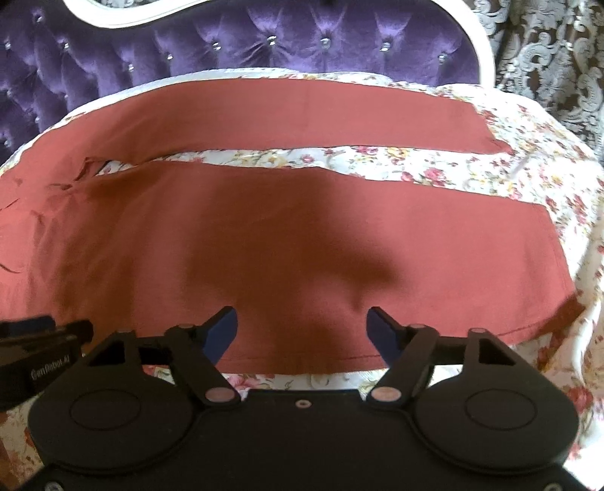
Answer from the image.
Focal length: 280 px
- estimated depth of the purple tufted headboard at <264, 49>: 0.382 m
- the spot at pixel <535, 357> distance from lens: 0.156 m
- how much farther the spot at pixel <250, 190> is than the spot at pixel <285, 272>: 0.046 m
